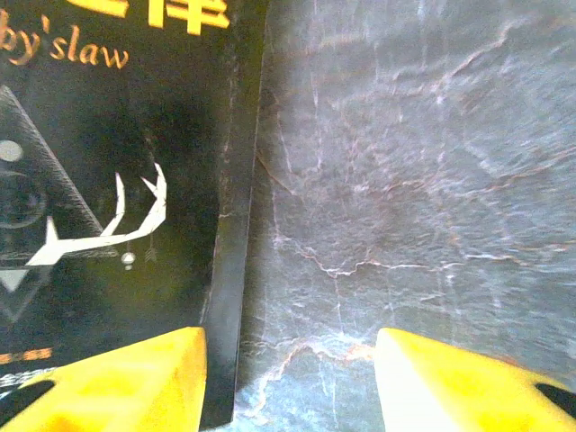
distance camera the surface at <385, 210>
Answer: The distance between the lens and the surface at <385, 210> is 117 millimetres.
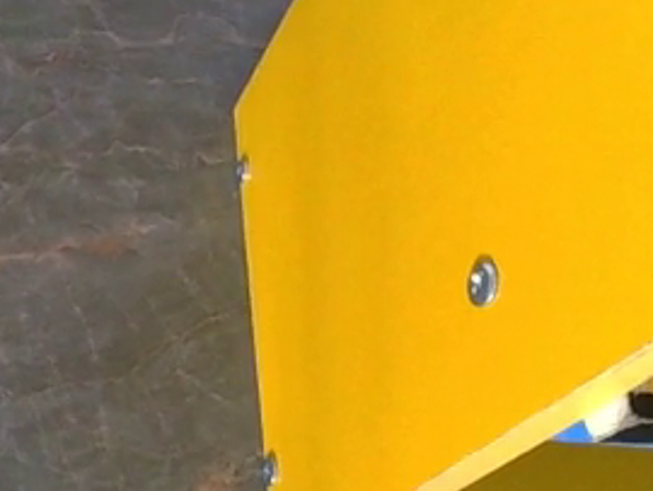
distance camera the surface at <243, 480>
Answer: The distance between the lens and the surface at <243, 480> is 325 millimetres.
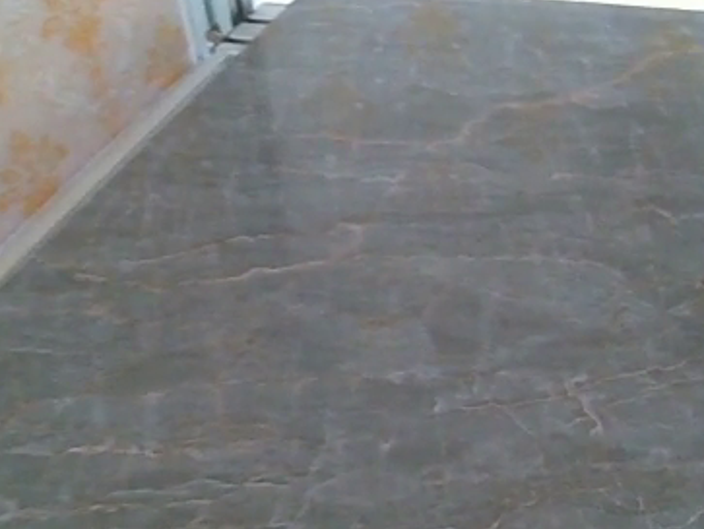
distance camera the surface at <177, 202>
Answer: The distance between the lens and the surface at <177, 202> is 333 millimetres.
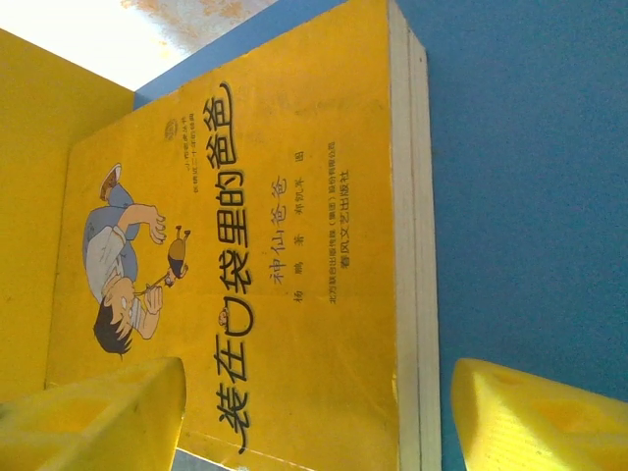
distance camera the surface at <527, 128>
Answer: The distance between the lens and the surface at <527, 128> is 111 millimetres.
